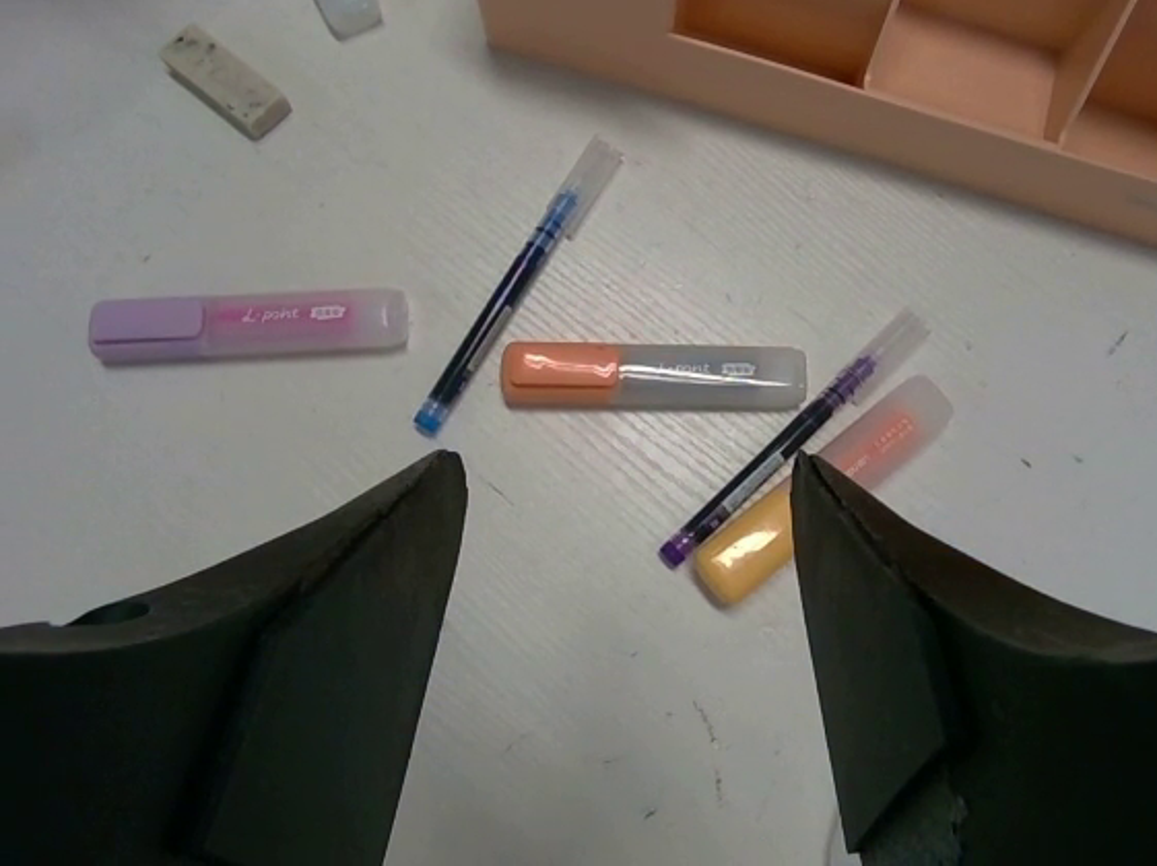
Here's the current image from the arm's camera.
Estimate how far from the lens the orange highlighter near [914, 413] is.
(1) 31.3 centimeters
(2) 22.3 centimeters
(1)
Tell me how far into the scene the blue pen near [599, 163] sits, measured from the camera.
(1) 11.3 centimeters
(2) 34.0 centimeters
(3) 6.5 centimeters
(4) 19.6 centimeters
(2)
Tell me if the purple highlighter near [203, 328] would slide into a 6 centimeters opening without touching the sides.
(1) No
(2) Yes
(2)
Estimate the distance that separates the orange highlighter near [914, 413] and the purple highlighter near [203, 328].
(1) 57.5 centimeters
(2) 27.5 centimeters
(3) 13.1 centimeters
(2)
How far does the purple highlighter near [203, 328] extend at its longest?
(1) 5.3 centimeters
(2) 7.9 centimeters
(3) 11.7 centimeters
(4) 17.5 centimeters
(3)
